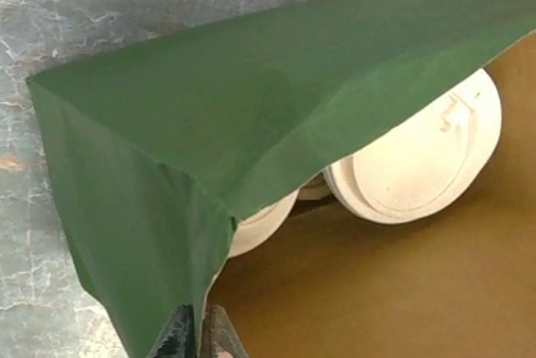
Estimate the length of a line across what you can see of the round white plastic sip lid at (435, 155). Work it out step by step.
Physical size ≈ 7.7 cm
Opposite edges: (351, 210), (500, 113)
Apparent size = √((500 − 351)² + (210 − 113)²) = 178 px
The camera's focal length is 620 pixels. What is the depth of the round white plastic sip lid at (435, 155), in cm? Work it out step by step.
Distance from the camera = focal length × physical size / apparent size = 620 × 7.7 / 178 = 26.8 cm
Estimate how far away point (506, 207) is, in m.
0.279
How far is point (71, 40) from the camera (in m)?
0.340
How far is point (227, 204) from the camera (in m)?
0.117
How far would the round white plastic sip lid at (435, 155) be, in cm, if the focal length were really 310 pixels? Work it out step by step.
Distance from the camera = focal length × physical size / apparent size = 310 × 7.7 / 178 = 13.4 cm
